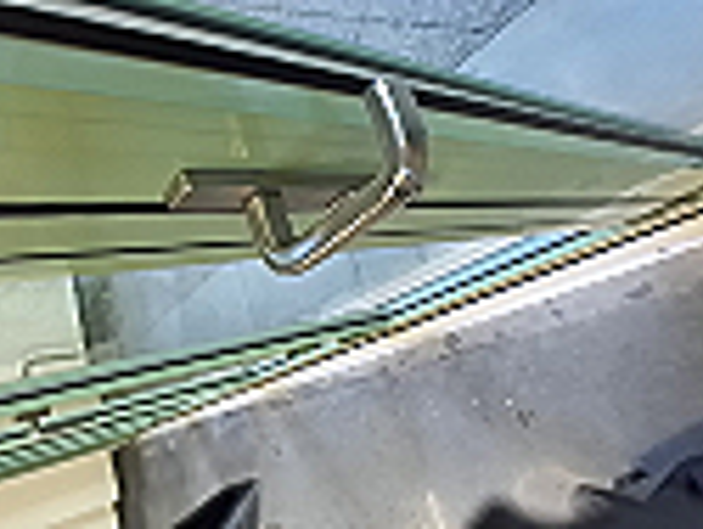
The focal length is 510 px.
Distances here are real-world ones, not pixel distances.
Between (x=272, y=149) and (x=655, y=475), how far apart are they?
1.267 meters

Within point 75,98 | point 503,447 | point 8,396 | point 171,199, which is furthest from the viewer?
point 503,447

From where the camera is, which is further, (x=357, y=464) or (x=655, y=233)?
(x=357, y=464)

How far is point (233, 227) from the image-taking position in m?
0.370

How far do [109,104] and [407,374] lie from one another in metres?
1.609

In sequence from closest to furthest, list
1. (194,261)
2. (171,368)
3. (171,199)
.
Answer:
(171,199) < (194,261) < (171,368)

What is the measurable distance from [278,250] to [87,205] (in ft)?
0.346

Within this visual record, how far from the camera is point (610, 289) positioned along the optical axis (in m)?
1.209

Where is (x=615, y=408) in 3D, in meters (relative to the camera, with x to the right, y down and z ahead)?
(0.632, 0.344, 1.212)

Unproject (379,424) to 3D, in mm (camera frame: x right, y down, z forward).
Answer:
(103, 585, 1850)

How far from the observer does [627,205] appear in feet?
2.671

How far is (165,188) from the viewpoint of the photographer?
0.284 meters

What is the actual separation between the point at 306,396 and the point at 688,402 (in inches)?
57.24

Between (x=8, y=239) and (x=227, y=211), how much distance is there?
120 mm

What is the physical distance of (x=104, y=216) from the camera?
29.3 cm

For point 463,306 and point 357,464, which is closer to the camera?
point 463,306

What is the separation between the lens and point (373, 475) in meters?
1.883

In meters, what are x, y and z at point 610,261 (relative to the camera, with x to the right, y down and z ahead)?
(0.615, -0.007, 1.206)

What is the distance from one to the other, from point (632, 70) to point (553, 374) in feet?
2.502

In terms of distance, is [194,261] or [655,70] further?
[655,70]

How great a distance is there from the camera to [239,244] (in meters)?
0.409

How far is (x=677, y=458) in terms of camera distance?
3.656 feet

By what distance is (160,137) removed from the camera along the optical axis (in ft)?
0.790
